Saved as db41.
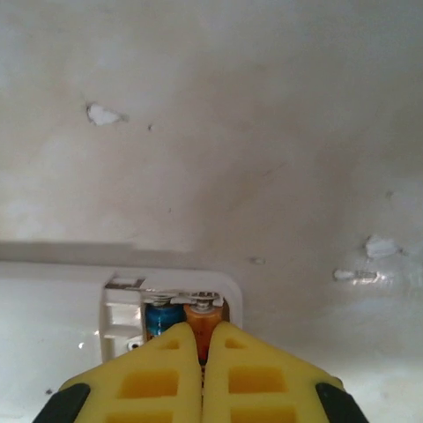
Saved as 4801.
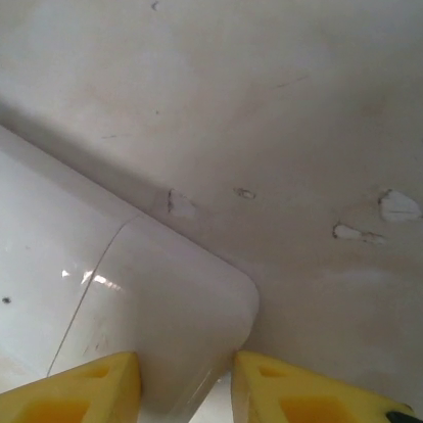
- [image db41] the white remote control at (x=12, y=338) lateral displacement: Left: 5 cm.
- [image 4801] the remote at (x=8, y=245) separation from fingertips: 5 cm.
